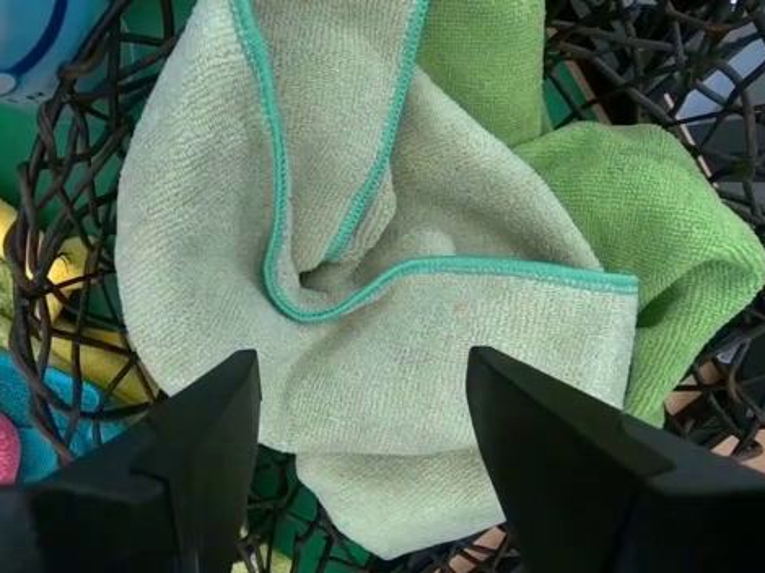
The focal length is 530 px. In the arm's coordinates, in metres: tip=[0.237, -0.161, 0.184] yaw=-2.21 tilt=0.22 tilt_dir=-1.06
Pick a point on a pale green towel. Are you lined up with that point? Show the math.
Pale green towel: at (345, 277)
Spot straight below the gripper: (315, 298)
Offset right in the picture ≈ 0.013 m
Offset up in the picture ≈ 0.007 m
Picture right, in the arm's axes = (cos(yaw), sin(yaw)) = (cos(-2.21), sin(-2.21)) = (-0.597, -0.803)
Picture up, in the arm's axes = (-sin(yaw), cos(yaw)) = (0.803, -0.597)
Move = offset right × picture right + offset up × picture up = 0.013 × (-0.597, -0.803) + 0.007 × (0.803, -0.597) = (-0.002, -0.015) m
New position = tip + move = (0.237, -0.161) + (-0.002, -0.015) = (0.235, -0.176) m
Length of the move = √((-0.002)² + (-0.015)²) = 0.015 m
Lined up (within 0.02 m)? 0.015 < 0.02, so yes
